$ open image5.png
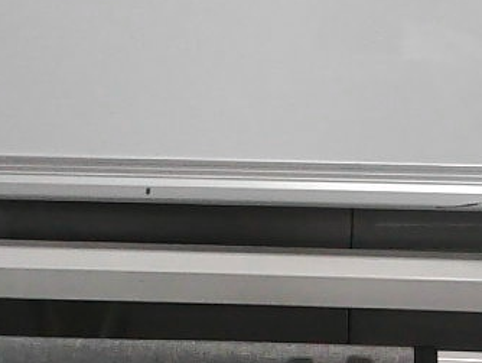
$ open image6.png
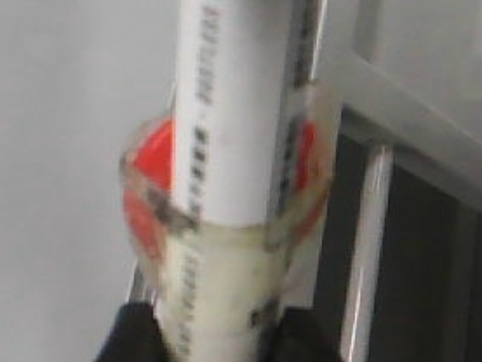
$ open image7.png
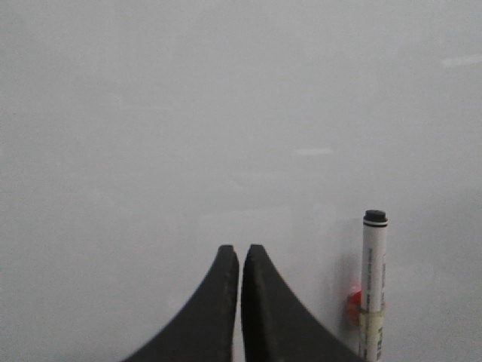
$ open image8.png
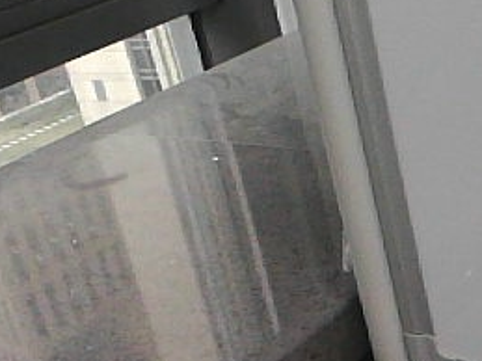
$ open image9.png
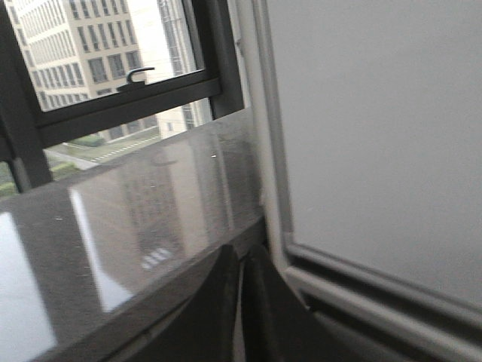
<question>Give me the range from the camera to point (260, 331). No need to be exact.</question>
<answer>roughly 72 mm</answer>
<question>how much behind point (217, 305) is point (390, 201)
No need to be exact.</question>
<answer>roughly 279 mm</answer>
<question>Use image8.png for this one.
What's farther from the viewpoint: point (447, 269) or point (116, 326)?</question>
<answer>point (116, 326)</answer>
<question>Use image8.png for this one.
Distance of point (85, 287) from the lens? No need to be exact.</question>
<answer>roughly 628 mm</answer>
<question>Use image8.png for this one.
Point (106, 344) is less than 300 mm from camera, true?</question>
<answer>no</answer>
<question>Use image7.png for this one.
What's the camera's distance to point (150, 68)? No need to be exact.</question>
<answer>roughly 209 mm</answer>
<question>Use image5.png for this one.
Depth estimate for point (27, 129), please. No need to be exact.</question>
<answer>roughly 296 mm</answer>
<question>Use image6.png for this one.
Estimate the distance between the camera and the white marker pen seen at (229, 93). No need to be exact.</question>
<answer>roughly 79 mm</answer>
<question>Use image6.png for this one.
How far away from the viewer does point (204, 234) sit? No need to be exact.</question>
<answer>roughly 88 mm</answer>
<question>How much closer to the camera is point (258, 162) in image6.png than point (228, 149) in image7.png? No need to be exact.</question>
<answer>145 mm</answer>
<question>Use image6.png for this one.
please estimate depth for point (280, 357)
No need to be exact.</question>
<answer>roughly 101 mm</answer>
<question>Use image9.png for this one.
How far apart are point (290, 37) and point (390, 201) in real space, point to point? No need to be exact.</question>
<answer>roughly 188 mm</answer>
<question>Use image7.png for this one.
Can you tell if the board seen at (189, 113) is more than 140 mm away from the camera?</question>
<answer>yes</answer>
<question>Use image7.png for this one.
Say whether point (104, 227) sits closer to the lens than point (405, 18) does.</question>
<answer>yes</answer>
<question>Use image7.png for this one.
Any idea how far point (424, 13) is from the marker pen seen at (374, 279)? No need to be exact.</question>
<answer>roughly 185 mm</answer>
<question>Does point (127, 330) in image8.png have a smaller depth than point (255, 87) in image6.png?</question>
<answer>no</answer>
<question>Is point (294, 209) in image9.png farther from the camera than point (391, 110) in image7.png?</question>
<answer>yes</answer>
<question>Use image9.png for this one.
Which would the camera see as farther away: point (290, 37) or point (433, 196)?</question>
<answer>point (290, 37)</answer>
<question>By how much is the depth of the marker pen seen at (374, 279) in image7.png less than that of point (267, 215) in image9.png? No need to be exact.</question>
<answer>217 mm</answer>
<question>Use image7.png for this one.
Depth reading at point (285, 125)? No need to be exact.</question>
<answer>roughly 238 mm</answer>
